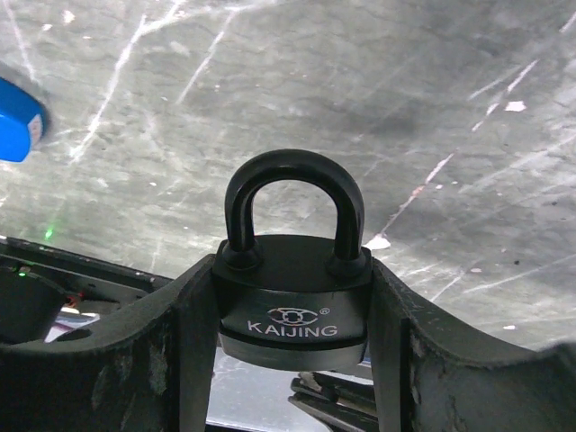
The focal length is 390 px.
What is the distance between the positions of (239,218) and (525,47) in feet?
0.456

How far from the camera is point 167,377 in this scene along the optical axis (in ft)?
0.287

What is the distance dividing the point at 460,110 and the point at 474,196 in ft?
0.210

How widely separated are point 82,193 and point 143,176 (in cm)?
5.3

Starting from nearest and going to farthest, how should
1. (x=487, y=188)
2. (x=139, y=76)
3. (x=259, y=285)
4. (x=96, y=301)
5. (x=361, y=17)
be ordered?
(x=259, y=285) → (x=361, y=17) → (x=139, y=76) → (x=487, y=188) → (x=96, y=301)

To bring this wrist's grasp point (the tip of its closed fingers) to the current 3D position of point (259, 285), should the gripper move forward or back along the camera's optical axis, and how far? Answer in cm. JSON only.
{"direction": "back", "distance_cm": 2.8}

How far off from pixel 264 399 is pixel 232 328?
0.527m

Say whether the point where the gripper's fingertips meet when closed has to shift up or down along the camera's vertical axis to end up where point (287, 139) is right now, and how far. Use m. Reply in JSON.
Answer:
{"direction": "up", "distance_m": 0.060}

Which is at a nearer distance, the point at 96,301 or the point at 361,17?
the point at 361,17

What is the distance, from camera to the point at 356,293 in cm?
12.4

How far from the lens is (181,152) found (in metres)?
0.228

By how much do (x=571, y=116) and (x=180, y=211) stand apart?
233 millimetres

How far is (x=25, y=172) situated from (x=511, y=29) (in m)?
0.285

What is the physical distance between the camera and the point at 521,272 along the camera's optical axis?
27.5 cm

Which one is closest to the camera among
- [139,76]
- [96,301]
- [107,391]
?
[107,391]

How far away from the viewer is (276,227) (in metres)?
0.270

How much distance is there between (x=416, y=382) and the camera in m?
0.073

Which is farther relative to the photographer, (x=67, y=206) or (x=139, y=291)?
(x=139, y=291)

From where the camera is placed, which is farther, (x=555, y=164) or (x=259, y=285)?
(x=555, y=164)

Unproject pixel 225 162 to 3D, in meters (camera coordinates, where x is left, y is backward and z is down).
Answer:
(0.036, -0.230, -0.031)

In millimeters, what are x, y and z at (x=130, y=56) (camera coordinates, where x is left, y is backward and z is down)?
(73, -185, -74)

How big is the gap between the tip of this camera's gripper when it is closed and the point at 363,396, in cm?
9.8

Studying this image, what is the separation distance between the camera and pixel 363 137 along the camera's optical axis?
0.664 ft

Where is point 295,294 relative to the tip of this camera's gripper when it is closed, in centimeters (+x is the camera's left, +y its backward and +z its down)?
(0.1, 2.9, 0.6)

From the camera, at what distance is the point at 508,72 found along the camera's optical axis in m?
0.165

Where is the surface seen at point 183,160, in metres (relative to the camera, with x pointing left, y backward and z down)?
(0.061, -0.233, -0.033)

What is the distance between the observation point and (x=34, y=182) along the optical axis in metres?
0.266
